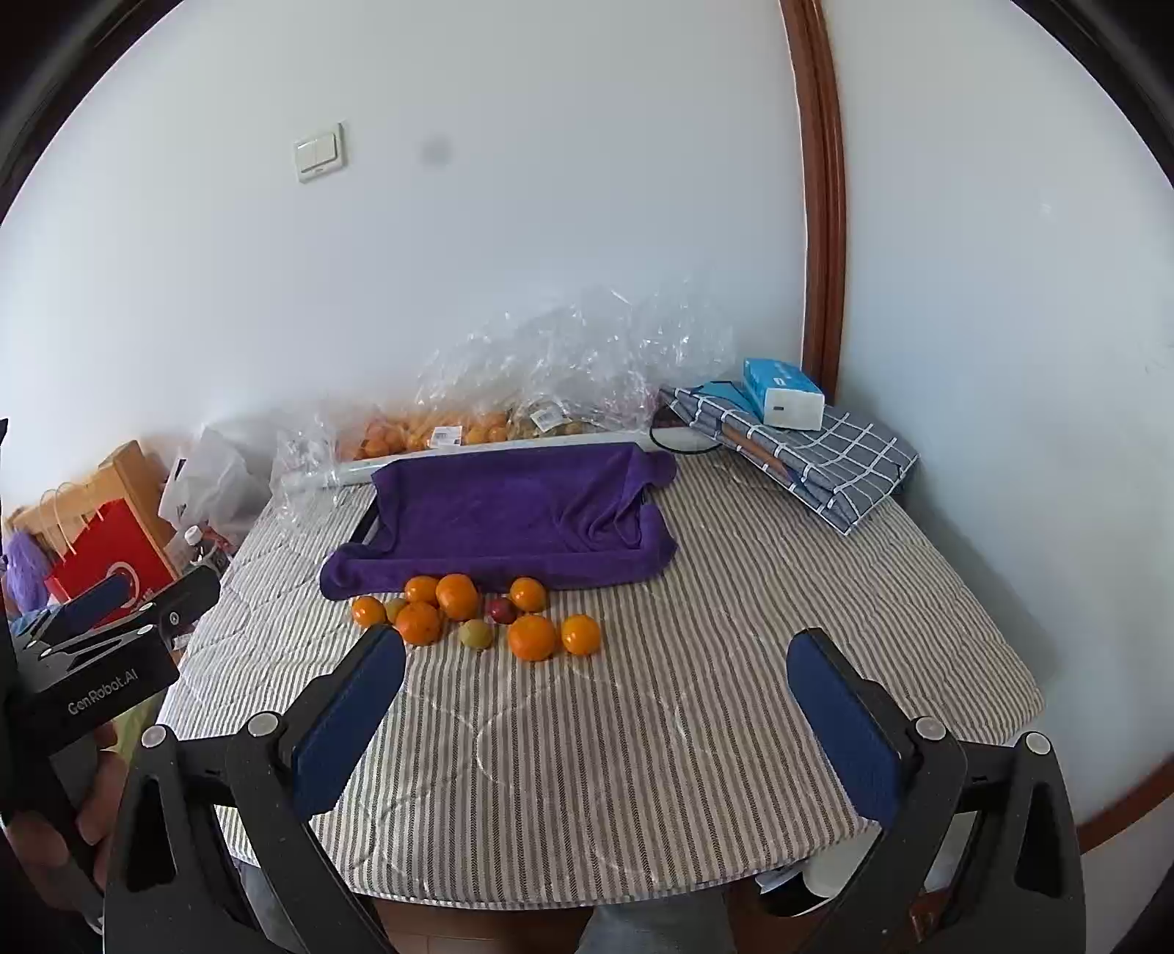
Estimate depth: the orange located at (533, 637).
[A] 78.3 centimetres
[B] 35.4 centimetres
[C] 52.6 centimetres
[B] 35.4 centimetres
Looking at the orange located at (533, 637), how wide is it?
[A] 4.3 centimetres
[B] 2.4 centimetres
[A] 4.3 centimetres
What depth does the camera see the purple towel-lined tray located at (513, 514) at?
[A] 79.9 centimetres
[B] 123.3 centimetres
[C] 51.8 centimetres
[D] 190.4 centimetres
[C] 51.8 centimetres
